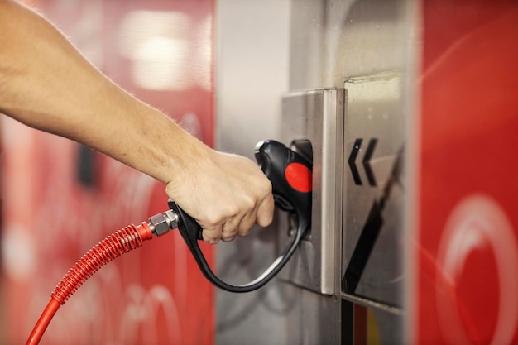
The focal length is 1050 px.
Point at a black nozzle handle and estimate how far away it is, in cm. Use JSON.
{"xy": [285, 200], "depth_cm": 110.3}
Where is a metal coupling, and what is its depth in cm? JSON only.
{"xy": [163, 222], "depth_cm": 105.2}
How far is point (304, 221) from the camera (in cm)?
109.7
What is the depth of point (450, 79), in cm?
94.6
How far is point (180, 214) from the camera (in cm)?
104.3
